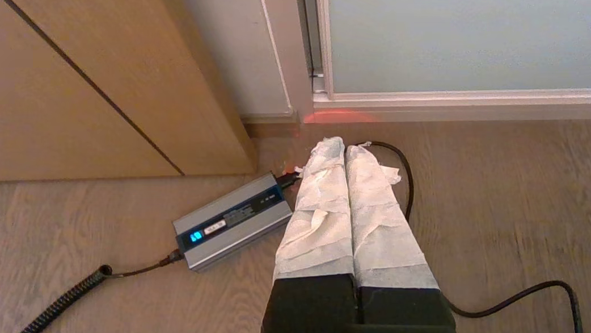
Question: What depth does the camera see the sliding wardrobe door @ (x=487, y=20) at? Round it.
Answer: 58 centimetres.

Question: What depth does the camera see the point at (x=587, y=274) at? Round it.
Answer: 65 centimetres.

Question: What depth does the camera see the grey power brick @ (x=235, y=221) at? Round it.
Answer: 72 centimetres.

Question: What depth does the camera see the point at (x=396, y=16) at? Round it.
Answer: 59 centimetres.

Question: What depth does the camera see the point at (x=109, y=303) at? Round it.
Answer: 74 centimetres.

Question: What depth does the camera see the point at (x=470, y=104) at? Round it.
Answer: 76 centimetres.

